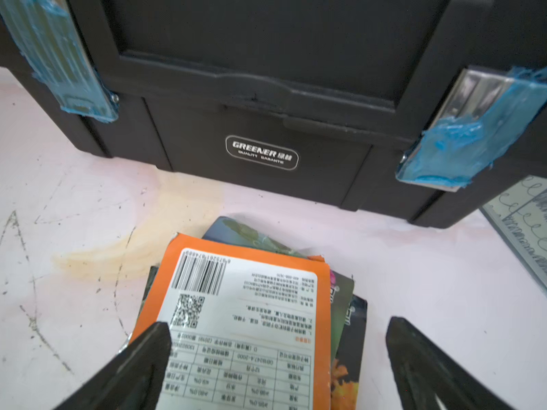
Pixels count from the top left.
Between the surface at (173, 332) and the surface at (45, 156), the one that lies farther from the camera is the surface at (45, 156).
From the viewpoint of this photo, the surface at (201, 365) is 5.0 in away.
Seen from the camera, the surface at (146, 223) lies at a depth of 8.0 in.
The range from the camera to the surface at (396, 356) is 3.5 in.
In camera coordinates, the surface at (215, 21) has a depth of 4.8 in.
